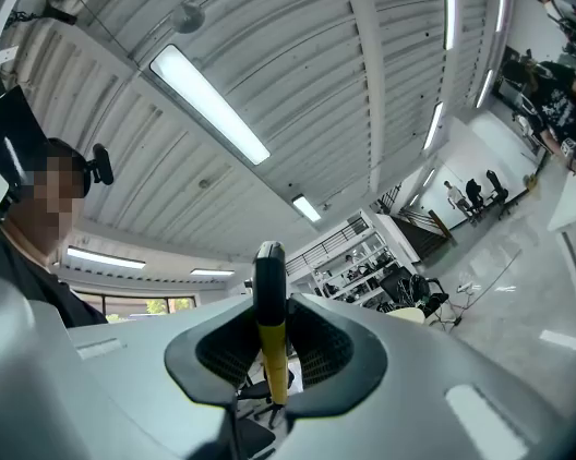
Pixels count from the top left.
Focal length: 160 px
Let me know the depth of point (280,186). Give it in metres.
2.599 m
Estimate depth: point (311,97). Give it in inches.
58.4 in
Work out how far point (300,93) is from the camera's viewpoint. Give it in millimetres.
1390 mm
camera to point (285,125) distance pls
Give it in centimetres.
167.3 cm
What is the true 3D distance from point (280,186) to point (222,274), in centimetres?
255.1 cm
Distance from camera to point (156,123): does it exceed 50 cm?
Yes
